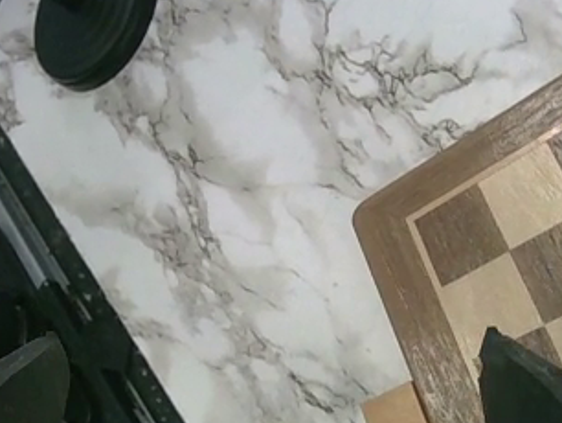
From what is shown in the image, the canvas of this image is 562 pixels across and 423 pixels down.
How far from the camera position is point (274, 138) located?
0.385m

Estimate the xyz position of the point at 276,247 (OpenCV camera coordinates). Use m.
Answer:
(-0.002, 0.019, 0.368)

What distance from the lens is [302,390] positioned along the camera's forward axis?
0.338 meters

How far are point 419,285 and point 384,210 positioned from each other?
37 mm

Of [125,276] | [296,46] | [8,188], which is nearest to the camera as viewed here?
[296,46]

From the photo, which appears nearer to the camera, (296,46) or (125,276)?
(296,46)

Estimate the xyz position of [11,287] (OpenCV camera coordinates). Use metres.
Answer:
(-0.181, 0.052, 0.487)

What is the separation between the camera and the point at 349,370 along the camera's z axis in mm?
325

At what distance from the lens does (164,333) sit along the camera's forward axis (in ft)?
1.318

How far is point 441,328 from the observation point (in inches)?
10.92

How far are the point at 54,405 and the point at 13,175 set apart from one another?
1.395ft

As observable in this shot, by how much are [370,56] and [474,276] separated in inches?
5.36

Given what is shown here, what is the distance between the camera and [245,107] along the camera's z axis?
0.403m

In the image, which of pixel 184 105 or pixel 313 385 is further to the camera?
pixel 184 105

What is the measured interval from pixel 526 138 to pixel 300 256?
128 millimetres

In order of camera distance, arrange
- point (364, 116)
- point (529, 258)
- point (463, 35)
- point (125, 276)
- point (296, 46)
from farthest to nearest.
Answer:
1. point (125, 276)
2. point (296, 46)
3. point (364, 116)
4. point (463, 35)
5. point (529, 258)

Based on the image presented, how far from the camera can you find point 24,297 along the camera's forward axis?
0.475 metres

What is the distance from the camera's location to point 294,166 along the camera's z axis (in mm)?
372

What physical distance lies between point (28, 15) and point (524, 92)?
0.405 meters

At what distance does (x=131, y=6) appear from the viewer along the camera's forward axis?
18.26 inches

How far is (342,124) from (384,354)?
116 mm

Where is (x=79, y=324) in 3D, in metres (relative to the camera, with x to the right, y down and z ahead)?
(-0.126, 0.071, 0.453)

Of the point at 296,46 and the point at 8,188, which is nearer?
the point at 296,46
